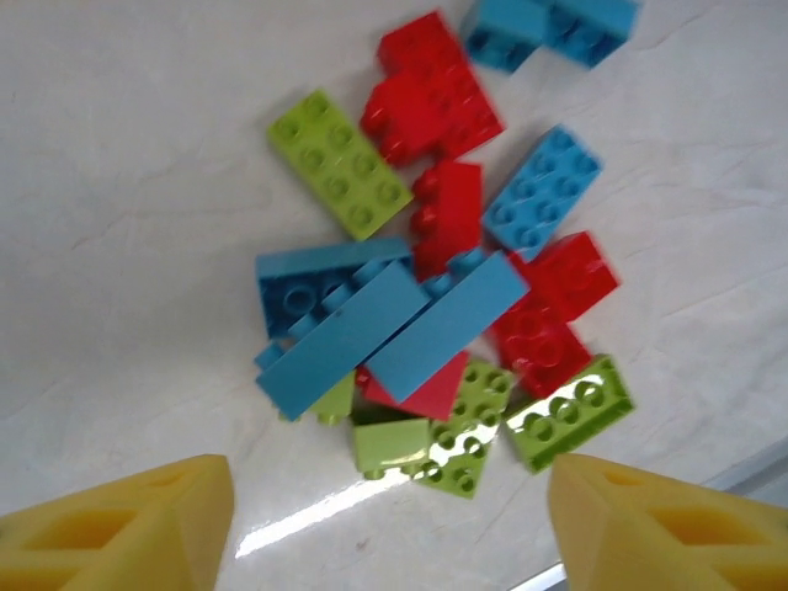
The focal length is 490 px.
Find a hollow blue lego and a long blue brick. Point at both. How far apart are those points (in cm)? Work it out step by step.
Hollow blue lego: at (501, 31), depth ≈ 21.3 cm
Long blue brick: at (371, 307), depth ≈ 16.6 cm
Gap across the image ≈ 13.4 cm
Depth gap = 21.3 - 16.6 = 4.7 cm
Distance = √(gap across the image² + depth gap²) = √(13.4² + 4.7²) = 14.2 cm
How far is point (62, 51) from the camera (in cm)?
20.7
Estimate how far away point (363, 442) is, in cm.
19.7
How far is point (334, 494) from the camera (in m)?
0.225
